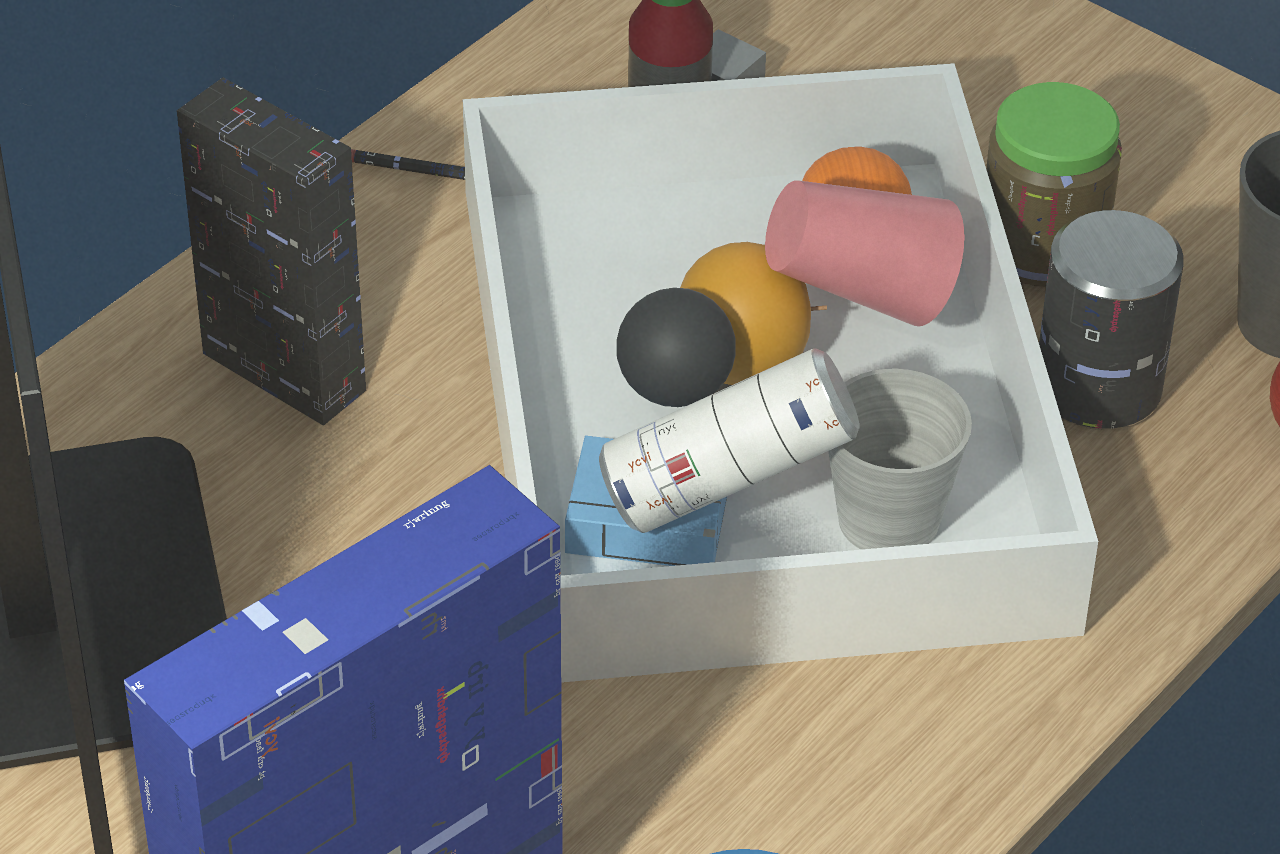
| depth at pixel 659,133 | 2.11 meters |
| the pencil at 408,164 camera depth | 2.14 meters |
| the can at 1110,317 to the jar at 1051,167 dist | 0.12 meters |
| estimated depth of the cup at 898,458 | 1.94 meters |
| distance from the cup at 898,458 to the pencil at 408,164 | 0.39 meters |
